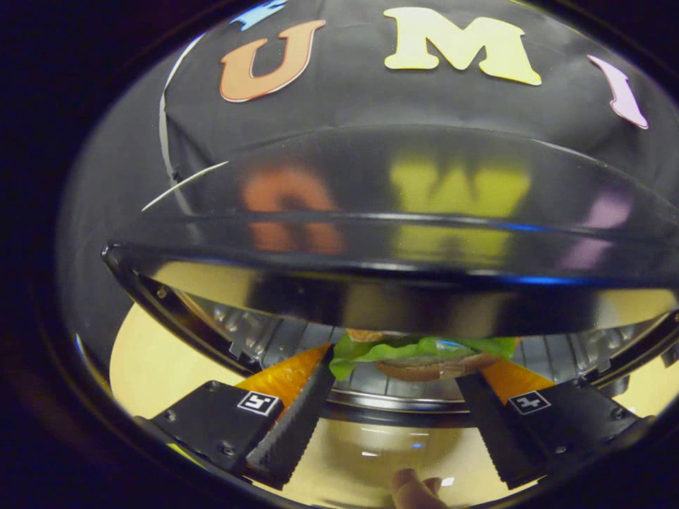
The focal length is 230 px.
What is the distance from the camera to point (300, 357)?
0.12 metres

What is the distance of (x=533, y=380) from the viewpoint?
60mm

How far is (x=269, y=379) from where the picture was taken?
96mm

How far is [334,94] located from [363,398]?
0.56 metres

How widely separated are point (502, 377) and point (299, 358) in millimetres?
113

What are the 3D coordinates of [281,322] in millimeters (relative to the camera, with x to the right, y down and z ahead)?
(-50, 62, 177)

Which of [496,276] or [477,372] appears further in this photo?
[477,372]

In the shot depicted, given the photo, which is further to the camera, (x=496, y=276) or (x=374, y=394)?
(x=374, y=394)

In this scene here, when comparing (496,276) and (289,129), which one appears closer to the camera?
(496,276)

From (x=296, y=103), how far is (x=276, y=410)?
533 mm

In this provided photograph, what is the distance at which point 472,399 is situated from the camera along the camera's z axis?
7.6 cm

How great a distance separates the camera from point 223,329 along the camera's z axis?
4.92 inches

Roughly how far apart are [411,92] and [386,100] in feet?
0.19

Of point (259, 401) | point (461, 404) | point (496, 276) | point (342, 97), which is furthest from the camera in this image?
point (342, 97)

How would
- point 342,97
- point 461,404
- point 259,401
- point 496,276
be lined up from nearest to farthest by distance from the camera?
point 496,276 → point 259,401 → point 461,404 → point 342,97

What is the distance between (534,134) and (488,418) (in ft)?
1.88

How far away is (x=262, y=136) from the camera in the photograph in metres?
0.46

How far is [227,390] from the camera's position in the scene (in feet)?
0.24

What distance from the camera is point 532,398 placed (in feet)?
0.15

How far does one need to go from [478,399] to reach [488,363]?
0.98 inches

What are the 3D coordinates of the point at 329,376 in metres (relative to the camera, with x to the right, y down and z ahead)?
(-0.009, 0.080, 0.115)

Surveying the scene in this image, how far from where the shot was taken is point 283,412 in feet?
0.23

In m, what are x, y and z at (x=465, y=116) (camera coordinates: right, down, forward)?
(0.243, -0.338, 0.340)
